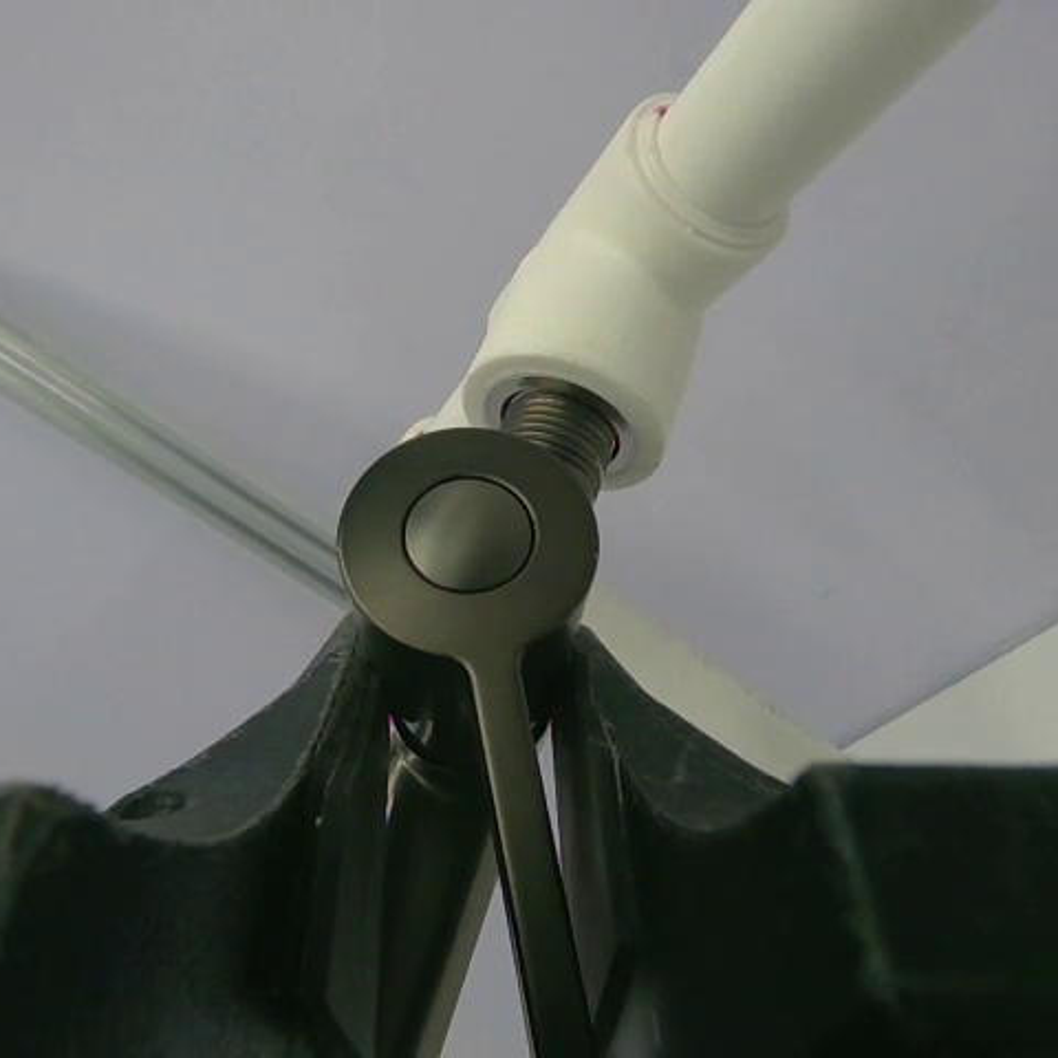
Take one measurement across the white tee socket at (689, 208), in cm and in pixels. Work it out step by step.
Physical span ≈ 3.4 cm
Edge pixels: (607, 148), (760, 260)
Span in the image = √((760 − 607)² + (260 − 148)²) = 190 px
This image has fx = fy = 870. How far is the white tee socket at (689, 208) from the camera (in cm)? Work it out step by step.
Depth = focal length × physical span ÷ span in the image = 870 × 3.4 ÷ 190 = 15.6 cm
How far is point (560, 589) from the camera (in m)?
0.111
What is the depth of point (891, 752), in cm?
58.3
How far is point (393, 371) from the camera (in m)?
0.530
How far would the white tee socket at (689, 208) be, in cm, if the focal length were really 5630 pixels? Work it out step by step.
Depth = focal length × physical span ÷ span in the image = 5630 × 3.4 ÷ 190 = 100.7 cm
